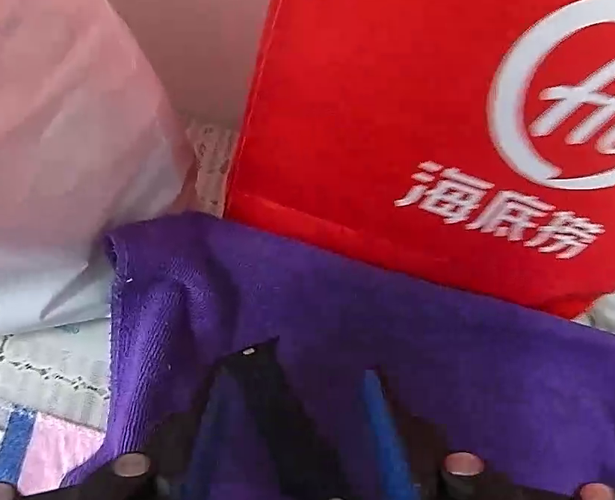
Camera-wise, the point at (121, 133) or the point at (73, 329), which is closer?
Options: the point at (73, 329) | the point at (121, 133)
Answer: the point at (121, 133)
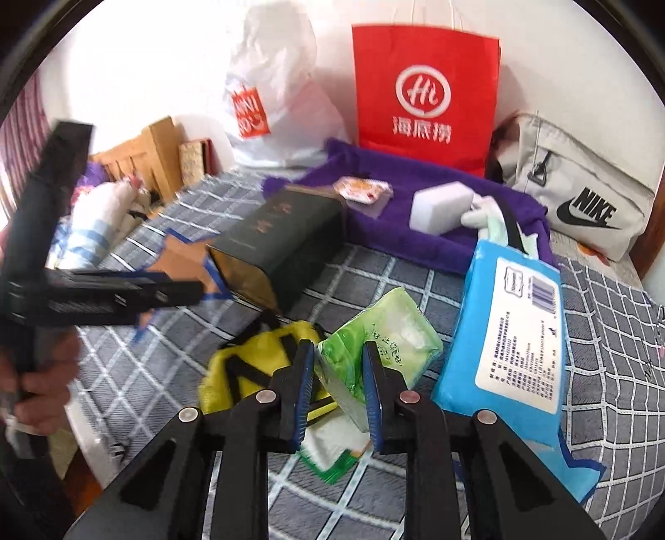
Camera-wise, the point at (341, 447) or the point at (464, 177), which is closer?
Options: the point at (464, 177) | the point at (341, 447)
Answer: the point at (341, 447)
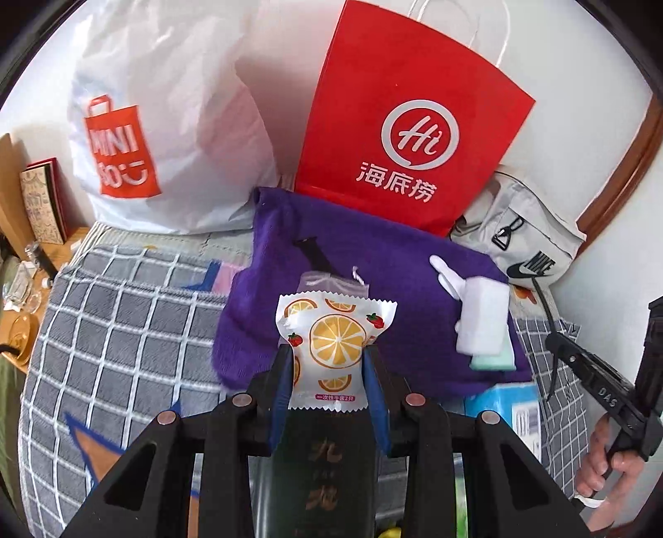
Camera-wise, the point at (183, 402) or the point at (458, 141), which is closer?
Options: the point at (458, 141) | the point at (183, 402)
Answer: the point at (183, 402)
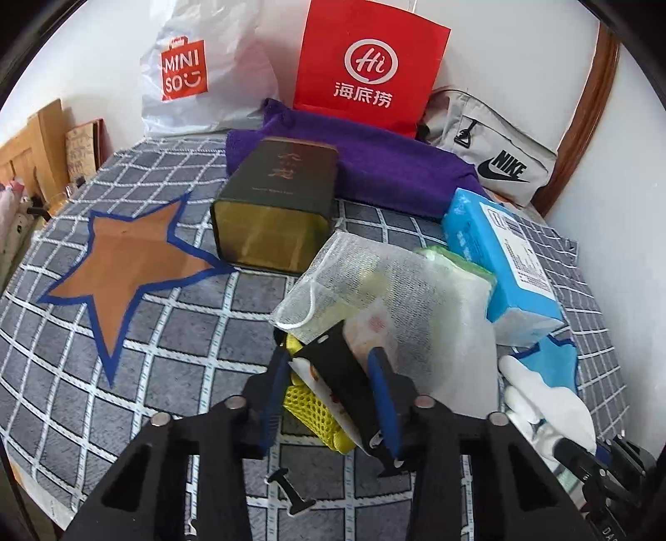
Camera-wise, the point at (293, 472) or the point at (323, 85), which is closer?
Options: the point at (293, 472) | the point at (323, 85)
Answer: the point at (293, 472)
